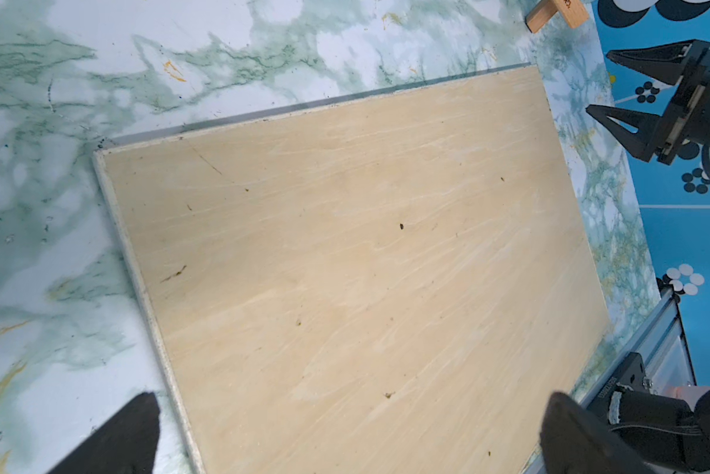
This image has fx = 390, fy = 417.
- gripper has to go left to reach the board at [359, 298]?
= no
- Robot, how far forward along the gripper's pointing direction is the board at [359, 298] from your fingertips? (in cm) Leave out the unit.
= 13.1
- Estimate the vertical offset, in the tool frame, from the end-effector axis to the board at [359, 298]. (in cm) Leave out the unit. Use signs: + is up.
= -8.1
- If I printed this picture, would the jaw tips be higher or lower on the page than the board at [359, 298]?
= lower
